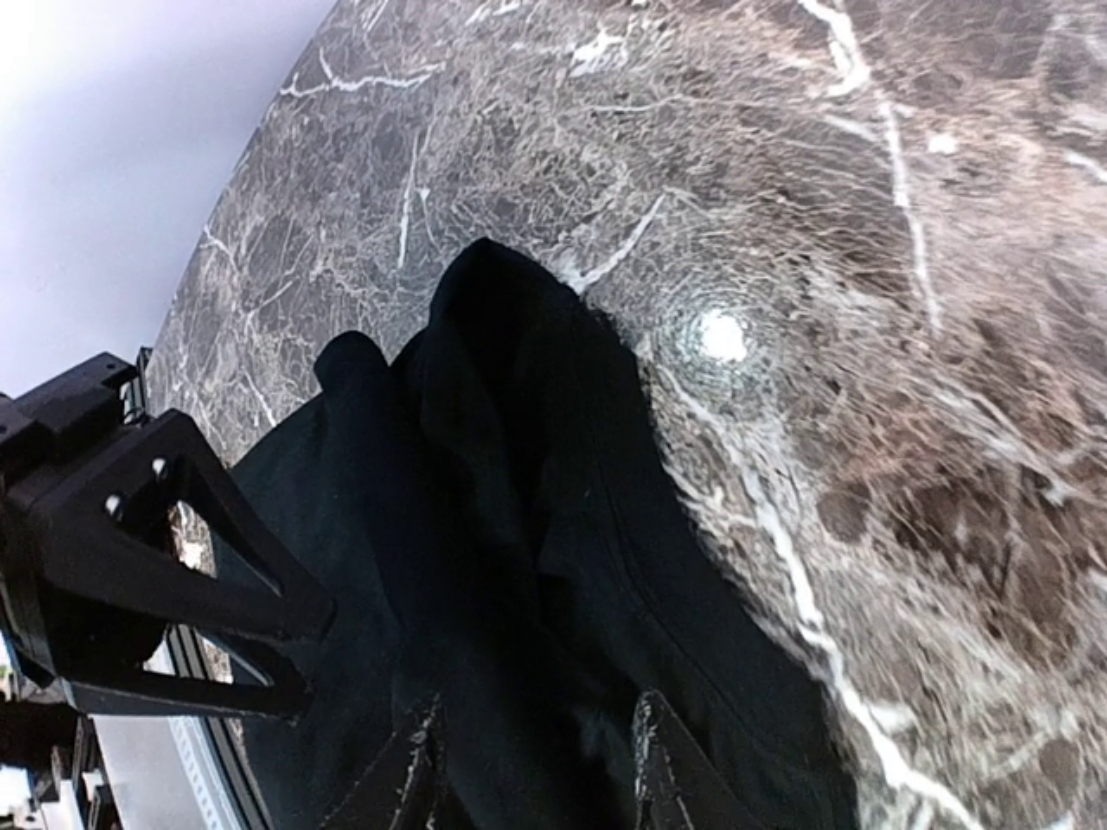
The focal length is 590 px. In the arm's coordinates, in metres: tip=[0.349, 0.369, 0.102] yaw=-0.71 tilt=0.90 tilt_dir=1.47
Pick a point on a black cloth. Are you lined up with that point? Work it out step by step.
Black cloth: at (474, 491)
Spot straight below the gripper: (707, 651)
Gap right in the picture ≈ -0.078 m
Gap up in the picture ≈ 0.053 m
Picture right, in the arm's axes = (cos(yaw), sin(yaw)) = (cos(-0.71), sin(-0.71)) = (0.758, -0.652)
Picture up, in the arm's axes = (-sin(yaw), cos(yaw)) = (0.652, 0.758)
Move = gap right * picture right + gap up * picture up = -0.078 * (0.758, -0.652) + 0.053 * (0.652, 0.758) = (-0.025, 0.091) m
Target = tip + move = (0.349, 0.369) + (-0.025, 0.091) = (0.324, 0.460) m
Length of the move = sqrt((-0.025)^2 + 0.091^2) = 0.094 m
Lined up (within 0.02 m)? 0.094 >= 0.02, so no
